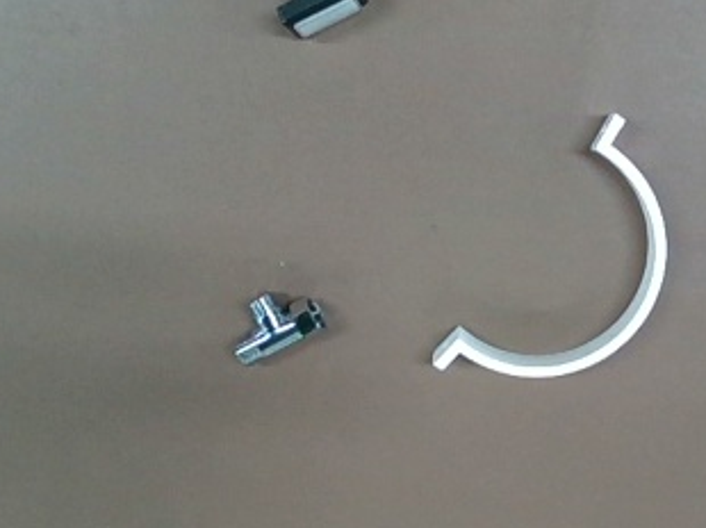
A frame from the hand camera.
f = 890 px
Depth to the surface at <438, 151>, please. Approx. 55.5 centimeters
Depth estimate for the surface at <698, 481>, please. Approx. 56.8 centimeters
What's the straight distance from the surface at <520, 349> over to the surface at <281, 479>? Approx. 18.1 centimeters
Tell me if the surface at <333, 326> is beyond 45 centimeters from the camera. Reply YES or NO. YES
